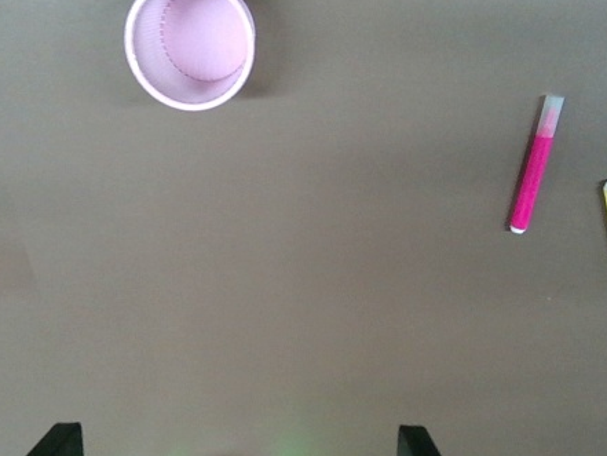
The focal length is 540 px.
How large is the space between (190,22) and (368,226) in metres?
0.248

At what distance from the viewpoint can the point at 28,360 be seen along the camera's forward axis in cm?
59.1

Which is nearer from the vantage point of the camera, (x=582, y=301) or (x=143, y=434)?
(x=582, y=301)

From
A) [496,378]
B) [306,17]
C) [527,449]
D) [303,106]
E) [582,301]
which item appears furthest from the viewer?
[527,449]

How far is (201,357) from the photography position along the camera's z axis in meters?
0.595

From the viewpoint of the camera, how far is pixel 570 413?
2.118 ft

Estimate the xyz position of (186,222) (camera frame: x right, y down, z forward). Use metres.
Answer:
(-0.117, -0.005, 0.528)

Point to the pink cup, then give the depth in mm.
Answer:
[189, 42], 456 mm

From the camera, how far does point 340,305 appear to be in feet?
1.880

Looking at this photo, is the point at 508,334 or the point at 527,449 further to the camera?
the point at 527,449

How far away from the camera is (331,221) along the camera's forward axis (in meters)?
0.533

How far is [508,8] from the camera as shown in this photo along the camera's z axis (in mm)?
461

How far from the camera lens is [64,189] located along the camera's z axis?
0.509m

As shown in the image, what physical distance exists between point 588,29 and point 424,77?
139 mm

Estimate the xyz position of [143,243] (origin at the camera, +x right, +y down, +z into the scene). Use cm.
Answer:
(-16.3, 1.6, 53.5)

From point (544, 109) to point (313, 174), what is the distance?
0.703ft

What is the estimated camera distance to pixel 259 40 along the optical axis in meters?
0.462

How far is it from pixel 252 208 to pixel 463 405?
13.83 inches

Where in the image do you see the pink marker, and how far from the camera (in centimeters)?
(533, 161), 50.9 centimeters
